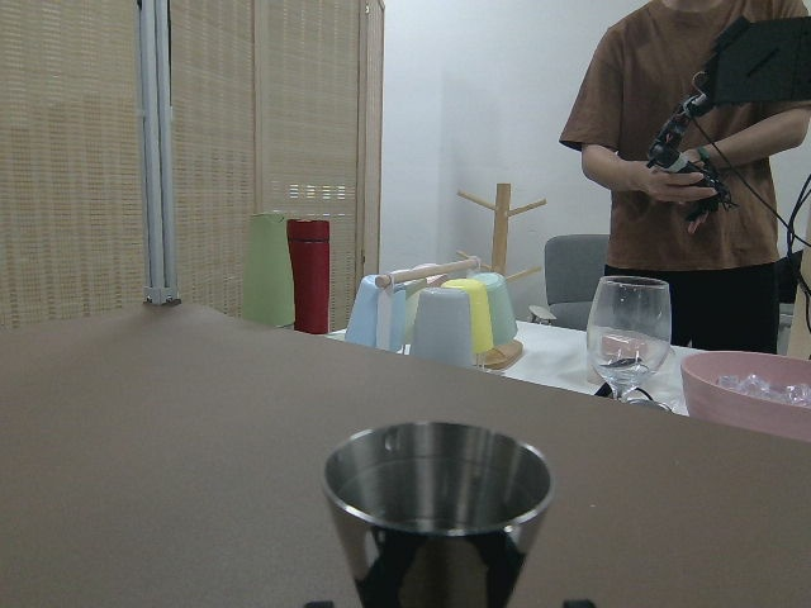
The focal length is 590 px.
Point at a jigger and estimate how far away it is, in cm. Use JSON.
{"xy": [437, 503], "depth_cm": 22.0}
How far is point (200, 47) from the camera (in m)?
1.352
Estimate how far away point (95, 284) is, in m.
1.217
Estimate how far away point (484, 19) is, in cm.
244.0
